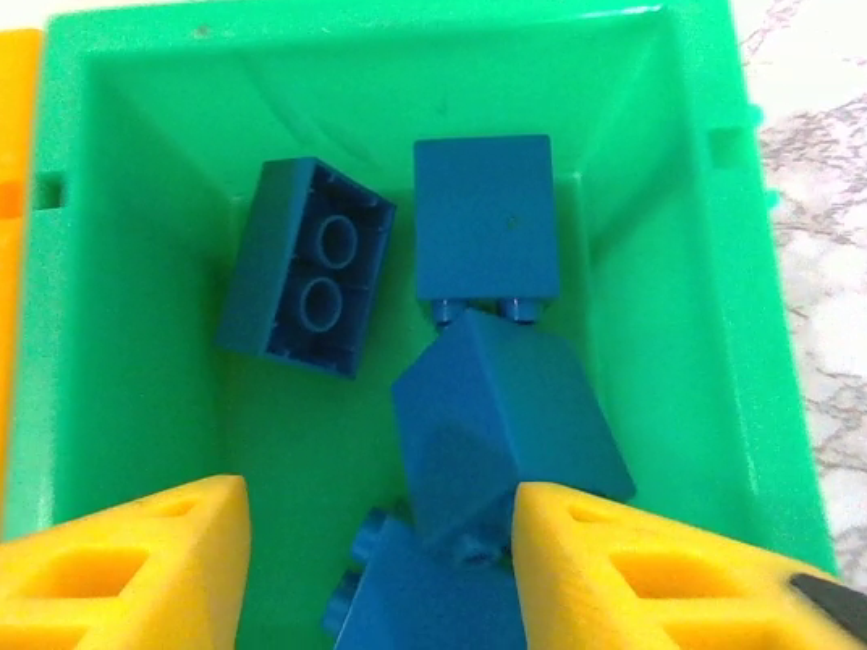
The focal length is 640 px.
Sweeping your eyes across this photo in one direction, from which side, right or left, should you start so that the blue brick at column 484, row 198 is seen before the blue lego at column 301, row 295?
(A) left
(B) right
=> (B) right
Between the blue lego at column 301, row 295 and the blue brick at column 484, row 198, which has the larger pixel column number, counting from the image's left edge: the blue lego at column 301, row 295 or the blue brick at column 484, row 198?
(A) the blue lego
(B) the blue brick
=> (B) the blue brick
